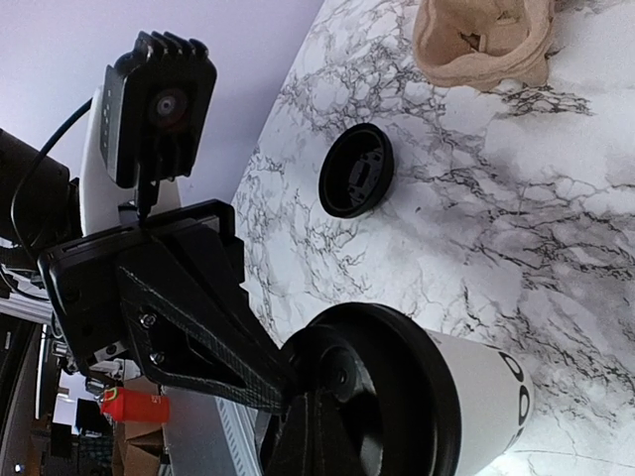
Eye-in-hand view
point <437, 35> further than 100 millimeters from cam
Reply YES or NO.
YES
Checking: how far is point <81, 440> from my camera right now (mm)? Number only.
2260
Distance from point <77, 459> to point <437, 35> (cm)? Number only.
372
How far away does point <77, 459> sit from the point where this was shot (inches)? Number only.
86
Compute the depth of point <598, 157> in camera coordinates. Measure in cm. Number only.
14
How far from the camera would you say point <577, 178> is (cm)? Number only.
15
